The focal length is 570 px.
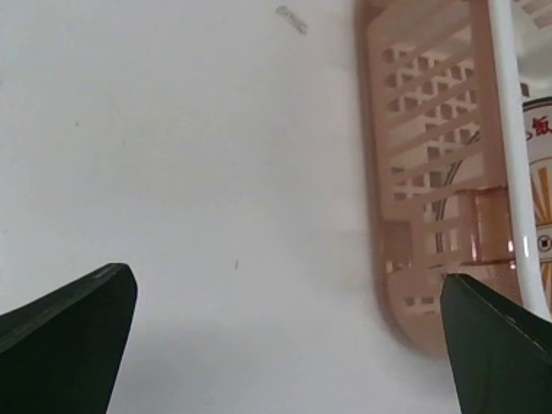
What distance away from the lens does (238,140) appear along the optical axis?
0.417m

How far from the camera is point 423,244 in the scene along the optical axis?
40.0 centimetres

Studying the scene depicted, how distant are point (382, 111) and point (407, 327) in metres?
0.172

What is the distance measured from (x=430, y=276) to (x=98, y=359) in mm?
300

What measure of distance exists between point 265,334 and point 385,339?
112mm

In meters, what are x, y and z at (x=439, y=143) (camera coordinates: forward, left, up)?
(0.387, -0.112, 0.044)

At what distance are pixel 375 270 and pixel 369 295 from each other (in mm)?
21

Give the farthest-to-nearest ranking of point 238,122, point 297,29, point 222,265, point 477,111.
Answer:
point 297,29, point 238,122, point 222,265, point 477,111

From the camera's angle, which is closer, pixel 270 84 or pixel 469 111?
pixel 469 111

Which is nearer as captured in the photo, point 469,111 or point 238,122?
point 469,111

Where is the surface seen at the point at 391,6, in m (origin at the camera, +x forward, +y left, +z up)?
(0.447, -0.091, 0.158)

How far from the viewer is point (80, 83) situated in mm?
365

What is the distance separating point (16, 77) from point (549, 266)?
0.381m

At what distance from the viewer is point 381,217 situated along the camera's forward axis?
0.454 m

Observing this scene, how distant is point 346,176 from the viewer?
1.517ft

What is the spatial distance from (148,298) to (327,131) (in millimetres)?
195

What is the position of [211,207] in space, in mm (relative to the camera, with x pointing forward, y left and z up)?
(397, 44, 0)

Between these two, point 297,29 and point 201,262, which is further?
point 297,29

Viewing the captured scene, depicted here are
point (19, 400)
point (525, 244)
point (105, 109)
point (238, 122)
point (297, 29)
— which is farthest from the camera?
point (297, 29)

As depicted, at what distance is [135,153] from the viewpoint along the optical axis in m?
0.376

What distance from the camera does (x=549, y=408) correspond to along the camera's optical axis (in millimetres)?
80

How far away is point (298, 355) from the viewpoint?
41.2 cm

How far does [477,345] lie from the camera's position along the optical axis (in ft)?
0.378
